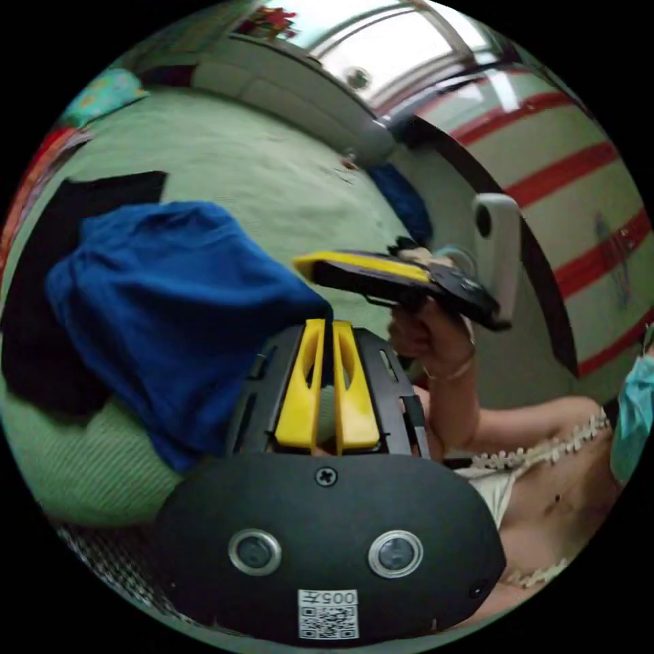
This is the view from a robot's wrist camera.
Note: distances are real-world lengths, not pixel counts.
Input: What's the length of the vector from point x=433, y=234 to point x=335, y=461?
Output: 5.5 feet.
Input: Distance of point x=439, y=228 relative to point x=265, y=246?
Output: 4.8 feet.
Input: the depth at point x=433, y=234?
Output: 4.1 feet.
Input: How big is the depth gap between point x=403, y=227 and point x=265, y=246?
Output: 3.0 feet.
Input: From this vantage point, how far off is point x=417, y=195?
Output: 4.1 feet.
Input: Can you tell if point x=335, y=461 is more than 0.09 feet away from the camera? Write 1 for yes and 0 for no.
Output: 1
